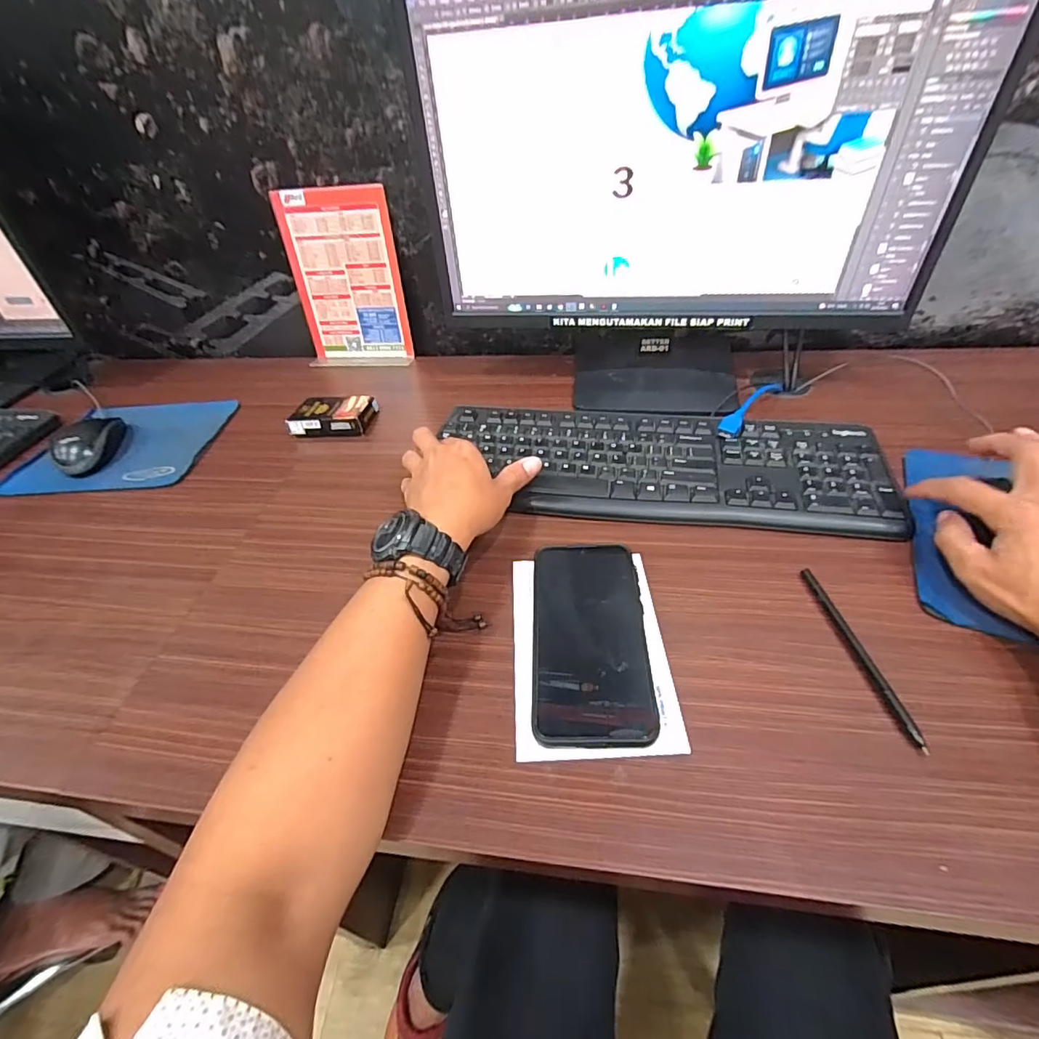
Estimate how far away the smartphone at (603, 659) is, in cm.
36.5
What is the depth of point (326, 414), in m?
0.595
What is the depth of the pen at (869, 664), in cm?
34.6
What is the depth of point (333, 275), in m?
0.656
